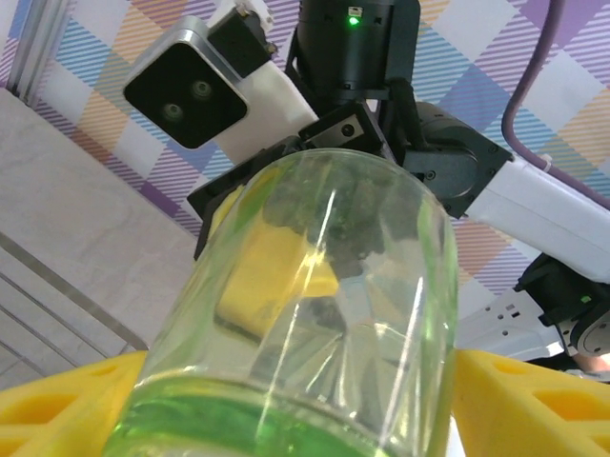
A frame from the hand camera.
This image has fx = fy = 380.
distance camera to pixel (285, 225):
8.0 cm.
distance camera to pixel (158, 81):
15.2 cm.
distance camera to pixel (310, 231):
7.8 cm.
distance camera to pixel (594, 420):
6.4 cm.
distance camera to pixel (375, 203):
8.6 cm.
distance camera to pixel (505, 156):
25.3 cm.
